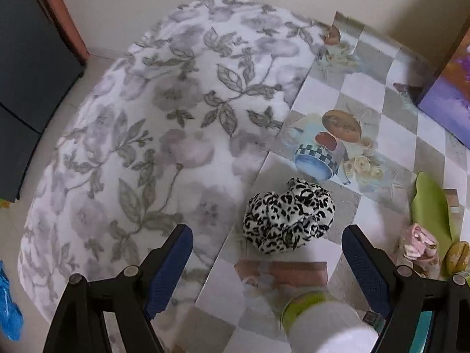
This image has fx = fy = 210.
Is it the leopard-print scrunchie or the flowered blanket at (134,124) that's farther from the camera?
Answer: the flowered blanket
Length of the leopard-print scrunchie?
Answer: 9.0 cm
